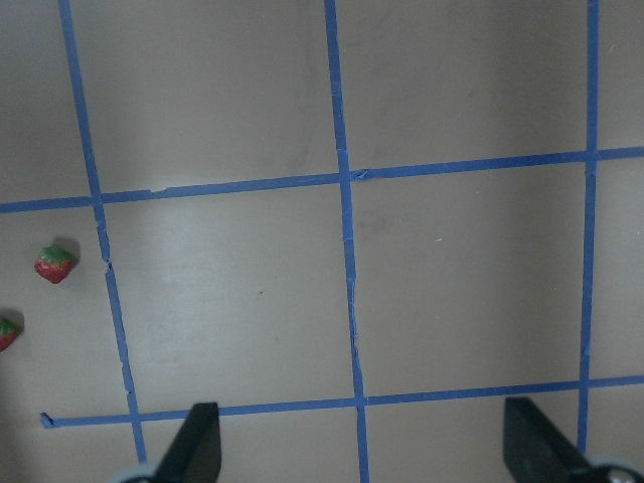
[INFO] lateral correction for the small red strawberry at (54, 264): 271 mm left
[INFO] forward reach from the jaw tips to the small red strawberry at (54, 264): 283 mm
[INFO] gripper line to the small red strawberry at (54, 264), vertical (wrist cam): 8 mm up
